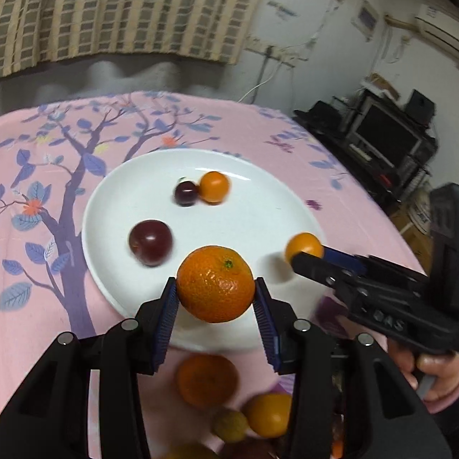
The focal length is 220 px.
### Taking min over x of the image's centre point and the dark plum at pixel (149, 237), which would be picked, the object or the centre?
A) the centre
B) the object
B) the object

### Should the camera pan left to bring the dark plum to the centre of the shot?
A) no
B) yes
B) yes

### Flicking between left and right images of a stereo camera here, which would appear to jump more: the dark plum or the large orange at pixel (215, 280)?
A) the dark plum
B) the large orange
B) the large orange

